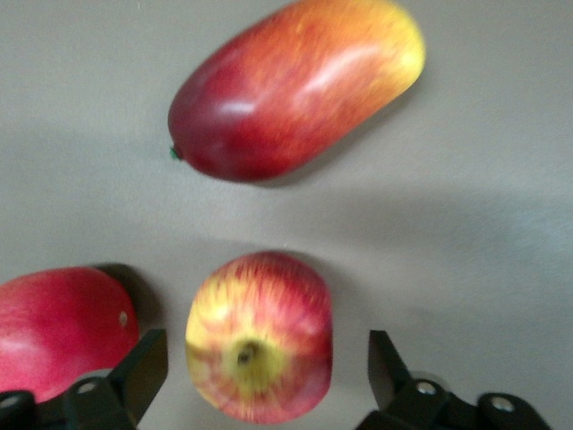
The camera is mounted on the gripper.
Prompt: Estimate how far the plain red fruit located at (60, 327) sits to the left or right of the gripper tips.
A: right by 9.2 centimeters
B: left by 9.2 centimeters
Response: B

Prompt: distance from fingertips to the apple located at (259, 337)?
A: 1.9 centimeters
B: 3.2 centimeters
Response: B

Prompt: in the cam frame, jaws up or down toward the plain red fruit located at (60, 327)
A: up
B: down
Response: A

